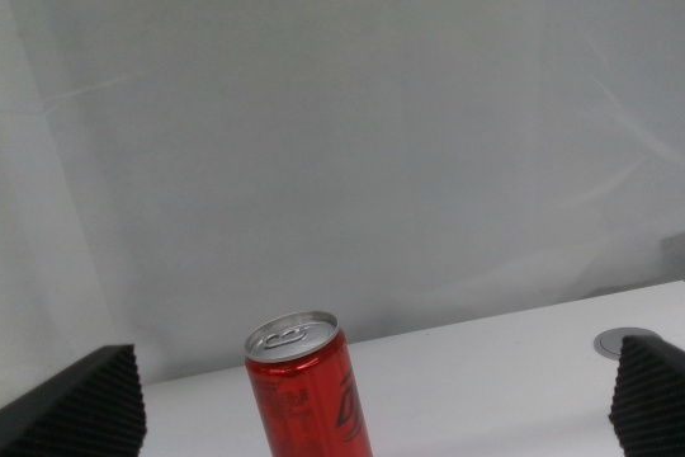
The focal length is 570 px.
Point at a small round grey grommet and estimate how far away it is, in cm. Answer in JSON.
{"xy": [609, 338], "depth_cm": 52.8}
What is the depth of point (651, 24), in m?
0.57
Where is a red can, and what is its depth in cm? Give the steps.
Location: (297, 361)
Edge pixels: (258, 402), (355, 379)
Apparent size = √((355 - 258)² + (402 - 379)²) = 100 px
Actual size ≈ 5.3 cm
Depth = focal length · actual size / apparent size = 570 · 5.3 / 100 = 30.2 cm
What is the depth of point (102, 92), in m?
0.55
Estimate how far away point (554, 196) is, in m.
0.61
